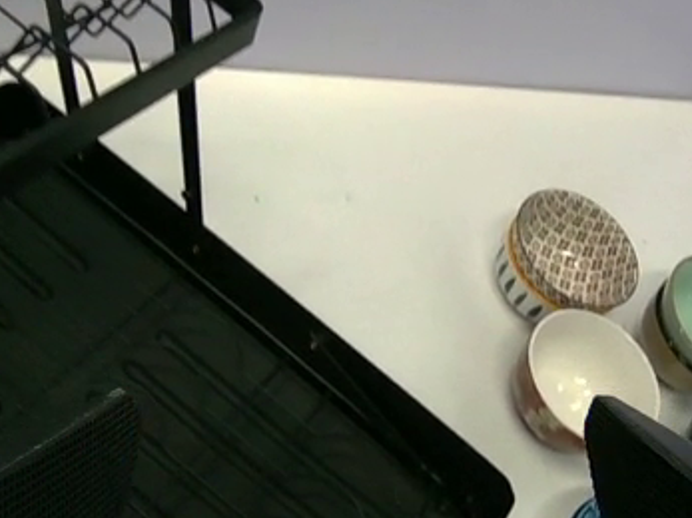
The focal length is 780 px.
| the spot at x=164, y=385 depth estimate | 0.50 m |
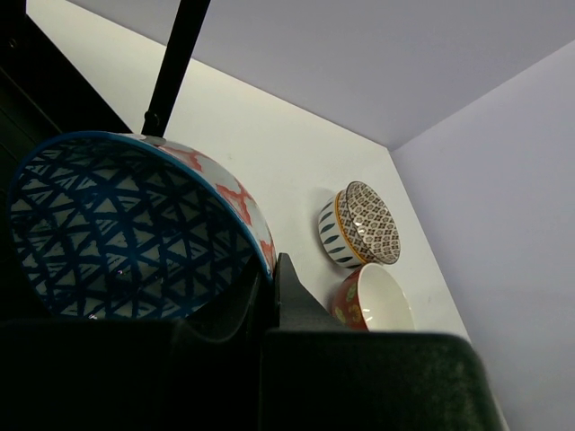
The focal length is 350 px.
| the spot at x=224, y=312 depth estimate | 0.08 m |
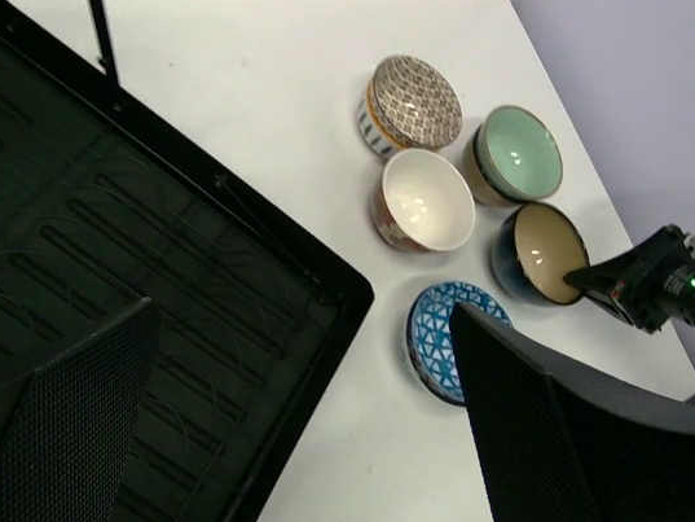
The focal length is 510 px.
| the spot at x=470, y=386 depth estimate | 0.13 m |
